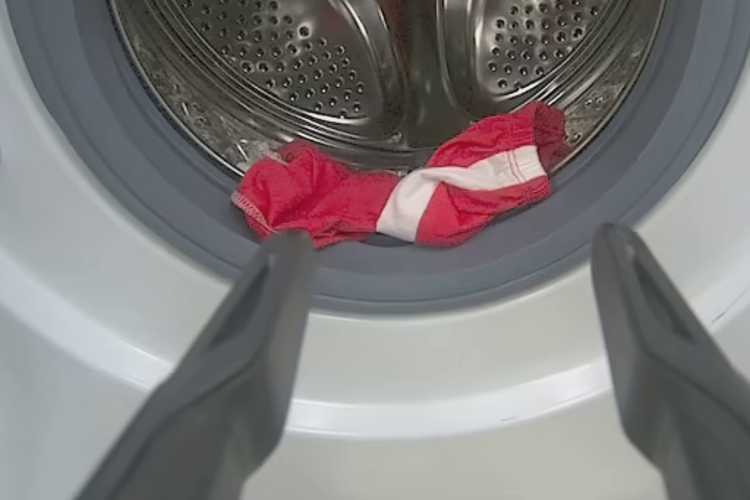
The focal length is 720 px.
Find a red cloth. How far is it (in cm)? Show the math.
Position in the image: (427, 206)
Opposite edges: (244, 214), (554, 163)
Apparent size = √((554 - 244)² + (214 - 163)²) = 314 px
Real size ≈ 18.2 cm
Distance = focal length · real size / apparent size = 720 · 18.2 / 314 = 41.7 cm
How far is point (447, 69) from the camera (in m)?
0.72
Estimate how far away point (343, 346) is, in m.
0.42
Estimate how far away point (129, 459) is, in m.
0.07
